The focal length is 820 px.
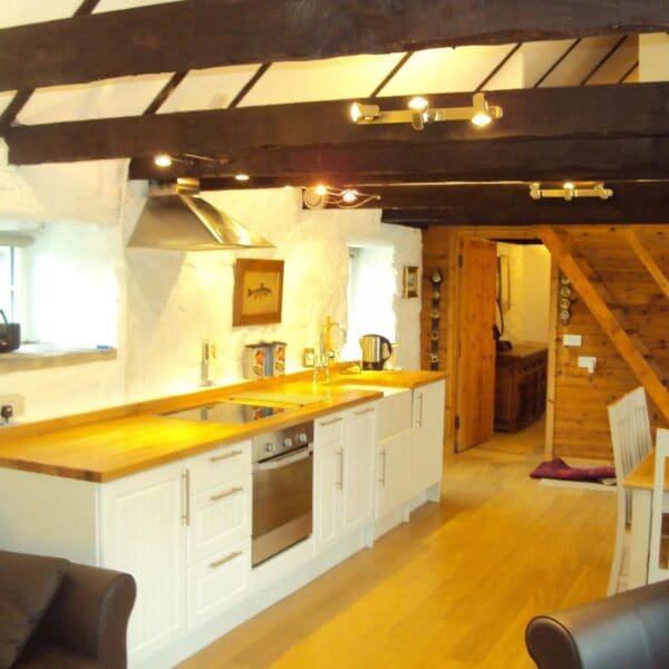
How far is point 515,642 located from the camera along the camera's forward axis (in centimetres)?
360

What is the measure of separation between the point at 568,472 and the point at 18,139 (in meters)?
4.82

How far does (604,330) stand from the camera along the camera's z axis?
6.36 meters

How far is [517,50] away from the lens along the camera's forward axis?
16.6ft

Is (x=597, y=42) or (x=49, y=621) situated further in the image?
(x=597, y=42)

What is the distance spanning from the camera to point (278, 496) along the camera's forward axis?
388 centimetres

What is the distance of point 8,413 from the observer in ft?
10.7

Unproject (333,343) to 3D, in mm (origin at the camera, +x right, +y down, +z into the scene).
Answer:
(-4, 68, 5824)

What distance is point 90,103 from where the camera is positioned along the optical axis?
3.42 meters

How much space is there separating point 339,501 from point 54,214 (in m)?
2.12

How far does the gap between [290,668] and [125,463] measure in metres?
1.15

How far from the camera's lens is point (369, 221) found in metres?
6.20

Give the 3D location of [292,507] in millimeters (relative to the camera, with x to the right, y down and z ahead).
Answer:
(-205, 852, 4016)

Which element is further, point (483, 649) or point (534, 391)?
point (534, 391)

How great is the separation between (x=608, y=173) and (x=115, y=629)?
2.57 m

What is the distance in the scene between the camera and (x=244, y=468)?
3623 mm

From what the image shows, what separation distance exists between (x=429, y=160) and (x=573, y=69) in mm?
3041

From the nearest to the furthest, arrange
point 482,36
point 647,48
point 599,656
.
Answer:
point 482,36, point 599,656, point 647,48

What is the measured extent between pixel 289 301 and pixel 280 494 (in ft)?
5.62

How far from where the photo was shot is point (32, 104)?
327cm

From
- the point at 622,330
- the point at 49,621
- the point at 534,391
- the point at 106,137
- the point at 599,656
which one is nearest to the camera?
the point at 599,656

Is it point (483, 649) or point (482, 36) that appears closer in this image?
point (482, 36)

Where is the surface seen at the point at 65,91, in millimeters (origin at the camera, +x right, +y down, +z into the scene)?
(-1090, -982, 3309)
